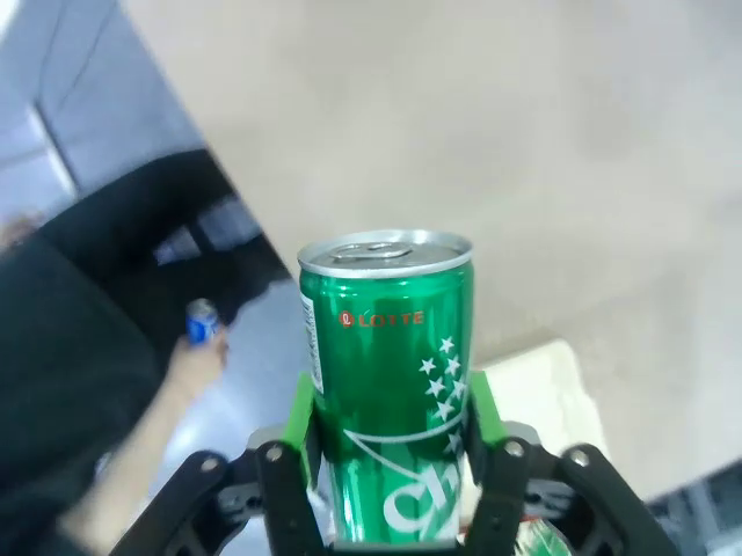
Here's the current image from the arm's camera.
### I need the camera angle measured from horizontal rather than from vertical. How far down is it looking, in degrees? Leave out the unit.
62

